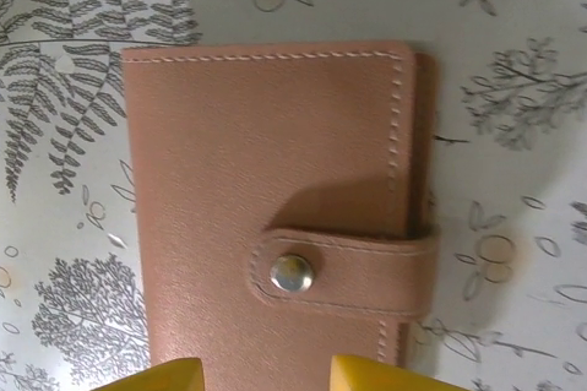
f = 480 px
Q1. Could you tell me the width of the silver snap button?
A1. 0.01 metres.

Q2. Find the distance between the silver snap button and the camera.
A2. 0.11 metres.

